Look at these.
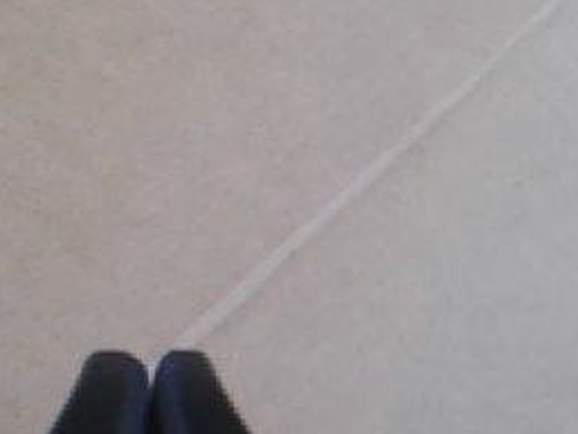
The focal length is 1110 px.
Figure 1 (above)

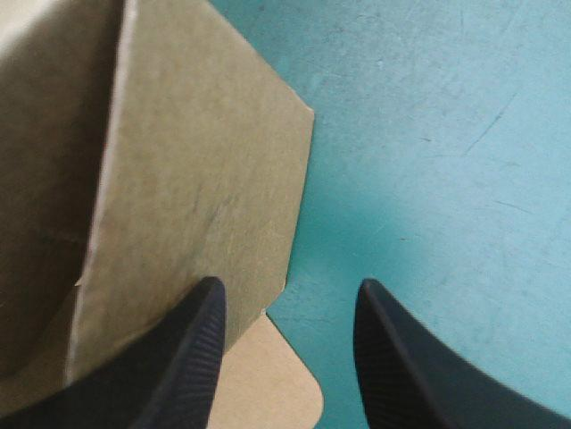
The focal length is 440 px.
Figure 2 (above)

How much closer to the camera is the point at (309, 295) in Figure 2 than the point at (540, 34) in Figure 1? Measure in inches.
2.2 inches.
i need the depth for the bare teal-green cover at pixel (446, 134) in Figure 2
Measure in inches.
Roughly 9.3 inches.
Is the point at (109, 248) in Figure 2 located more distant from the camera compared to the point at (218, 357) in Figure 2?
Nope.
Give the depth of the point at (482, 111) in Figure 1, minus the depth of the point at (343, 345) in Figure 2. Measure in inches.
1.8 inches.
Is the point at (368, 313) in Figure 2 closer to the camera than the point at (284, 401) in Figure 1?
Yep.
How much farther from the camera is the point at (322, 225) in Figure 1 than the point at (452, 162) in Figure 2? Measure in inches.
1.6 inches.
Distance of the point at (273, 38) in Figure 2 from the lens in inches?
Roughly 10.0 inches.
